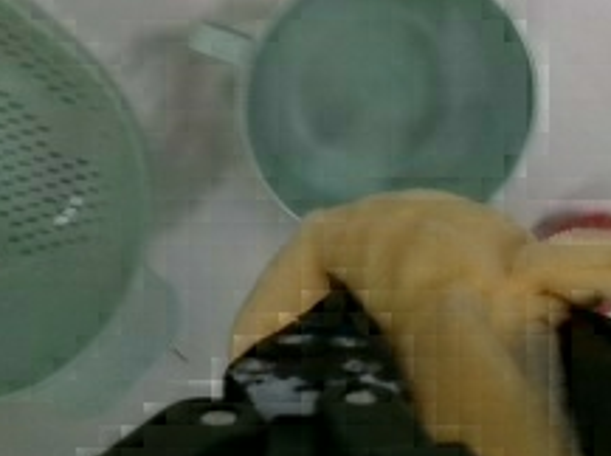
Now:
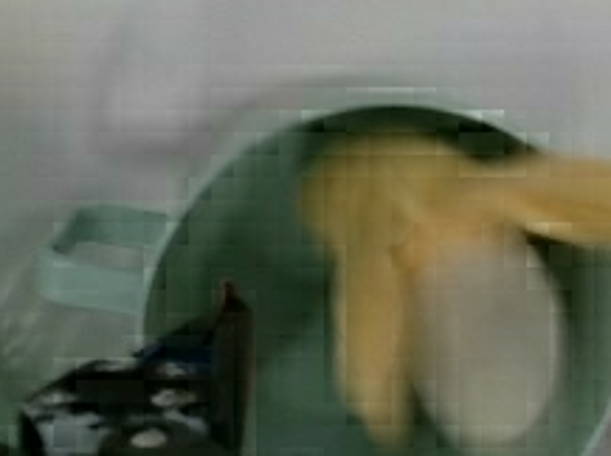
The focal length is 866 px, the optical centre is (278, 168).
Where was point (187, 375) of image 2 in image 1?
on the gripper
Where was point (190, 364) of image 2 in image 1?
on the gripper
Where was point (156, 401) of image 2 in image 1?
on the gripper
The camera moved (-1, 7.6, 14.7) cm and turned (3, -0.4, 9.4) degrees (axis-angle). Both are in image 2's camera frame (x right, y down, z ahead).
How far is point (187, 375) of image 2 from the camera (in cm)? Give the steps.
Same point in image 1: it moves with the camera, so can't triangulate
Estimated depth ~ 12.2 cm
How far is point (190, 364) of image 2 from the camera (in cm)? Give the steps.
Same point in image 1: it moves with the camera, so can't triangulate
Estimated depth ~ 12.6 cm
